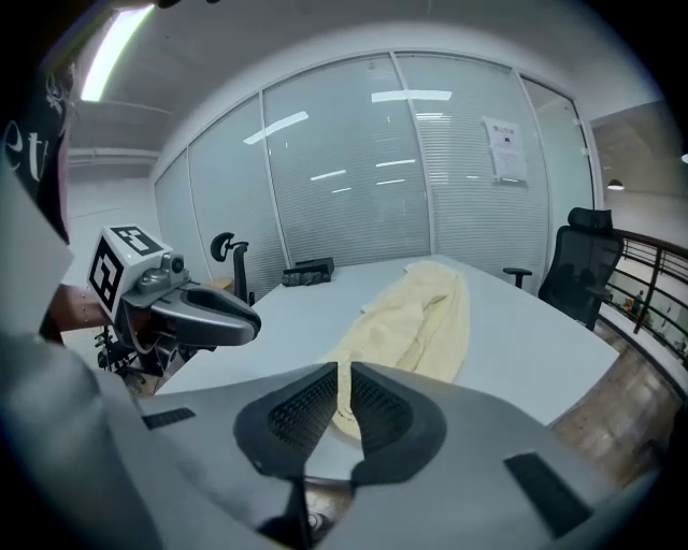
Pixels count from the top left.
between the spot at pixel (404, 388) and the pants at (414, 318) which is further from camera I'd go with the pants at (414, 318).
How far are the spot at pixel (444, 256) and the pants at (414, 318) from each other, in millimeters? Looks like 798 millimeters.
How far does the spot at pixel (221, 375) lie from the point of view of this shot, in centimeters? Estimated at 27.3 centimeters.
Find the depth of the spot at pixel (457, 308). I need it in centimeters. 36.3 centimeters or so.
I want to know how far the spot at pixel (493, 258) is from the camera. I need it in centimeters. Roughly 92.2 centimeters.
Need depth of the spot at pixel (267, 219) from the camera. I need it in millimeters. It's about 1167 millimeters away.
